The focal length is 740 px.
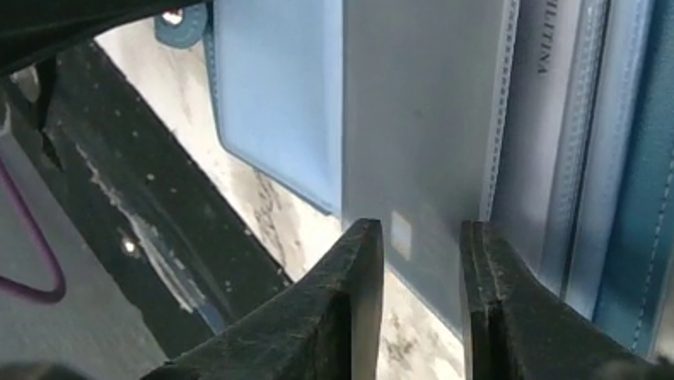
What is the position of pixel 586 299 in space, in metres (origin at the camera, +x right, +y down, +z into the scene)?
(0.053, 0.023, 0.152)

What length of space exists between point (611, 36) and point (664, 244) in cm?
4.2

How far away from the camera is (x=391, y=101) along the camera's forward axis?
6.70 inches

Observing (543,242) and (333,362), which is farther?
(543,242)

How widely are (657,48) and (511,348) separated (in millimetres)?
70

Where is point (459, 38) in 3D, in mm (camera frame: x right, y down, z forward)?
(25, -30, 145)

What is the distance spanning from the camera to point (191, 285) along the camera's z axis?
32.7 cm

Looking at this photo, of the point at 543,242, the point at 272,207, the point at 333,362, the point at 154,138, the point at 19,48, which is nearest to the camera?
the point at 333,362

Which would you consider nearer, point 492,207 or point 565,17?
point 565,17

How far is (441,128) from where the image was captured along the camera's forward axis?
158 mm

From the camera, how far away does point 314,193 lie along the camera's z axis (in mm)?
222

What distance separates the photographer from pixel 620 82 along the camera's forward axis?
0.421 feet

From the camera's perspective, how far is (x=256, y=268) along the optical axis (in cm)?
28.1

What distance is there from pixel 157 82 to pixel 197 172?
0.122 ft

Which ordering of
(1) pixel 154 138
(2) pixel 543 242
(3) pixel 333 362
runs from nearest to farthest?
(3) pixel 333 362 → (2) pixel 543 242 → (1) pixel 154 138

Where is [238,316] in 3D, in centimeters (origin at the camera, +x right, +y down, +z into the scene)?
(-3.8, 4.9, 30.6)

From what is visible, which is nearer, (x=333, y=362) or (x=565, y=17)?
(x=333, y=362)

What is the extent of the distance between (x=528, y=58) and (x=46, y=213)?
0.375 m

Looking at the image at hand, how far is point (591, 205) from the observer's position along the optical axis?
14.3cm

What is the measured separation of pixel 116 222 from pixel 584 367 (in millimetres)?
320

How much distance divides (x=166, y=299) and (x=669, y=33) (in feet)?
0.918

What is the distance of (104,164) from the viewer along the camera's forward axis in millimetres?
358

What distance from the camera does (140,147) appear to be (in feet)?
1.062
